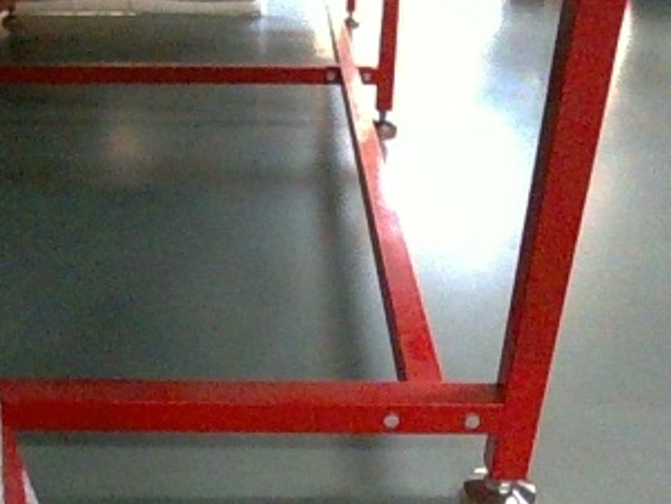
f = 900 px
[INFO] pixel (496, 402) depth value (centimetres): 90.0
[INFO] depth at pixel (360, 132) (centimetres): 171.8
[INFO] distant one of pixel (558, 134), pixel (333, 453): pixel (333, 453)
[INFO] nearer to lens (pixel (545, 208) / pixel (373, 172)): pixel (545, 208)
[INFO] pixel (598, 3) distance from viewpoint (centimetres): 72.3
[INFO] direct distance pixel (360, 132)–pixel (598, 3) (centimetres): 100.7
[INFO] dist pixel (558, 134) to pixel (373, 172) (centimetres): 73.7
